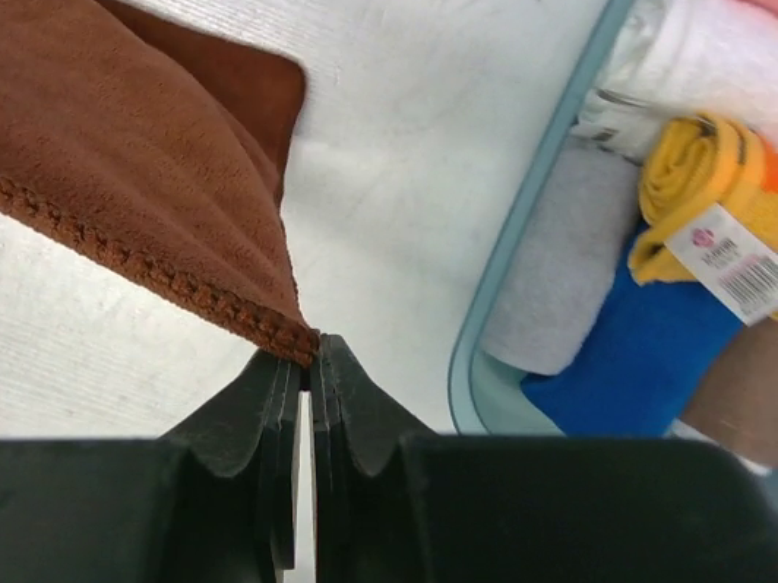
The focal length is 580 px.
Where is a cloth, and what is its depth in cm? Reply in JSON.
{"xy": [559, 279], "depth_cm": 32.3}
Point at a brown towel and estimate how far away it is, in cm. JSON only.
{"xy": [734, 404], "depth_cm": 32.7}
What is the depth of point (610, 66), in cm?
27.6
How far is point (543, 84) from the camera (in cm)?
34.9
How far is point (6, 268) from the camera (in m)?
0.383
